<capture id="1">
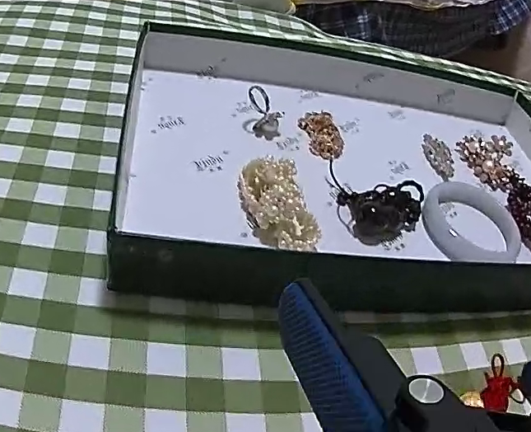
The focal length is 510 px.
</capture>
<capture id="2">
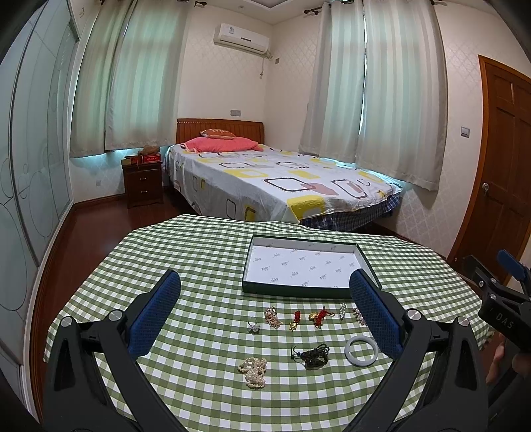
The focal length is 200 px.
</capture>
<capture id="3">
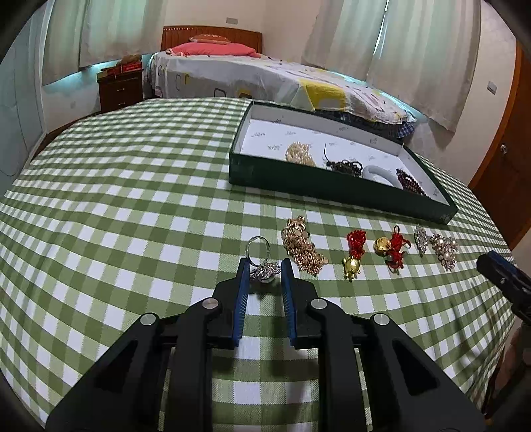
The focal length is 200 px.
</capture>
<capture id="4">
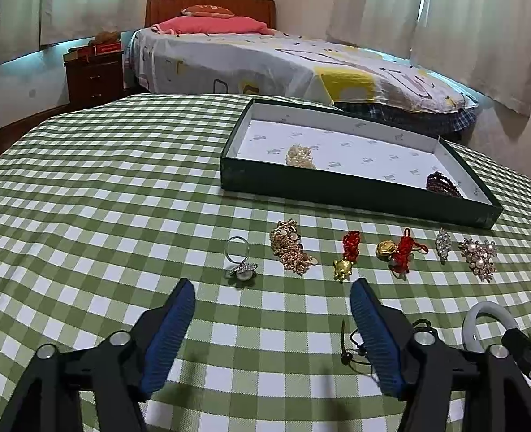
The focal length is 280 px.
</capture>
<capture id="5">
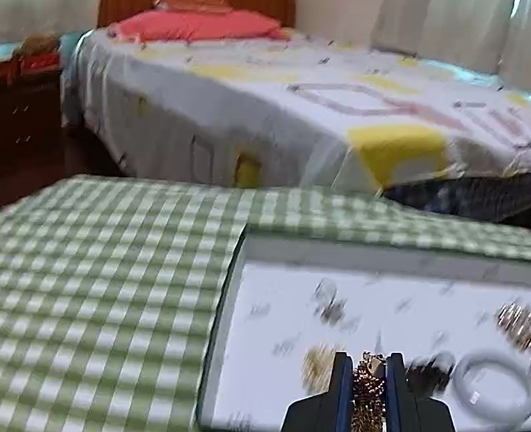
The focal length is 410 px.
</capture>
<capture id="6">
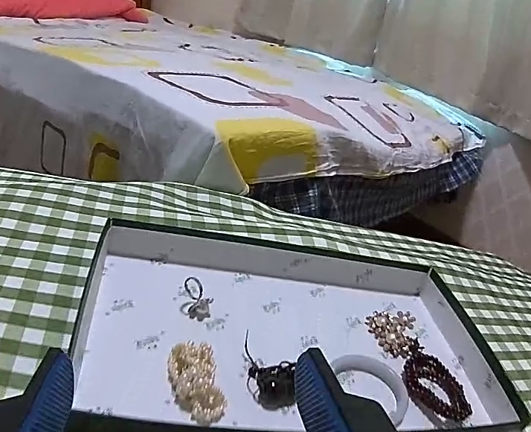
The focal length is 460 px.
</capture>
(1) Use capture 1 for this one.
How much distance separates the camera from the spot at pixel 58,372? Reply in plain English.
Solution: The distance from the camera to the spot at pixel 58,372 is 6.6 inches.
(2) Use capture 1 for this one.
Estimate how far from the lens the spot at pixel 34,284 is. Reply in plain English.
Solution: Along the camera's viewing axis, the spot at pixel 34,284 is 7.6 inches out.
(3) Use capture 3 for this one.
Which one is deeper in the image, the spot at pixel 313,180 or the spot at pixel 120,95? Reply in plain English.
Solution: Of the pair the spot at pixel 120,95 and the spot at pixel 313,180, the one farther out is the spot at pixel 120,95.
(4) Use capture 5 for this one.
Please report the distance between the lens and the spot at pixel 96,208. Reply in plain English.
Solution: The distance from the camera to the spot at pixel 96,208 is 18.6 inches.
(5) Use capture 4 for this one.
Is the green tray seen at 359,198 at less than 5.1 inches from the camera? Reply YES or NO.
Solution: NO
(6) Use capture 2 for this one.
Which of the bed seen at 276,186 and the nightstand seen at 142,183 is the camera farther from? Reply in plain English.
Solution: Between the bed seen at 276,186 and the nightstand seen at 142,183, the more distant from the lens is the nightstand.
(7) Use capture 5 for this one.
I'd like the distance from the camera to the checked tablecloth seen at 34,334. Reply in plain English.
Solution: The checked tablecloth seen at 34,334 is at a depth of 11.6 inches.
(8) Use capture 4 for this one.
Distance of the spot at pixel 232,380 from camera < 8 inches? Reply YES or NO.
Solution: YES
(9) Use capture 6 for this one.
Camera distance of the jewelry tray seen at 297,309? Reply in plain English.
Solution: The distance from the camera to the jewelry tray seen at 297,309 is 15.6 inches.
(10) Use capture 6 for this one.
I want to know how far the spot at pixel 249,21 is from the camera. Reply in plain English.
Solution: From where the picture was taken, the spot at pixel 249,21 is about 87.2 inches away.
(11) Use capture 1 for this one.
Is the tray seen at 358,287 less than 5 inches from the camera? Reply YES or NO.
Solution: NO
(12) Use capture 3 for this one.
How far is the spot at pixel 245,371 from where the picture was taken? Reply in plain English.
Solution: The distance between the lens and the spot at pixel 245,371 is 3.5 inches.
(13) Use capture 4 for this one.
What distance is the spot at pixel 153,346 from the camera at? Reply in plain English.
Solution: Relative to the camera, the spot at pixel 153,346 sits at a depth of 2.8 inches.
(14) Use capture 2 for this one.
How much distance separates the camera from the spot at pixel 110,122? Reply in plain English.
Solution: The distance between the lens and the spot at pixel 110,122 is 63.2 inches.
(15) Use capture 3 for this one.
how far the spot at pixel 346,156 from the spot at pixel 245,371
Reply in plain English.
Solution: The segment joining the spot at pixel 346,156 and the spot at pixel 245,371 has a length of 12.3 inches.
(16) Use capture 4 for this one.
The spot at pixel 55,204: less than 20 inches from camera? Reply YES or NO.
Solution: YES
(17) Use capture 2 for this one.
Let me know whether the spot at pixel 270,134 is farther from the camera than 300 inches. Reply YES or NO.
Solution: NO
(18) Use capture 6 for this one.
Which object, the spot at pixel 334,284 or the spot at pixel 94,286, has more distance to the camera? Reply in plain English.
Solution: Comparing how far the spot at pixel 334,284 and the spot at pixel 94,286 are from the camera, the farther is the spot at pixel 334,284.
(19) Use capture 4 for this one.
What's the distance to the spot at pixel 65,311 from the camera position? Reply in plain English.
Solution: Relative to the camera, the spot at pixel 65,311 sits at a depth of 5.6 inches.
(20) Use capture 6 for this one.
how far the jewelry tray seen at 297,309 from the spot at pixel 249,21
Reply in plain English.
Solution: Measured point to point, the jewelry tray seen at 297,309 and the spot at pixel 249,21 are 83.3 inches apart.
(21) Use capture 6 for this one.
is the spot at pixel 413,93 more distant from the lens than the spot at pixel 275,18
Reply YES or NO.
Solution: NO
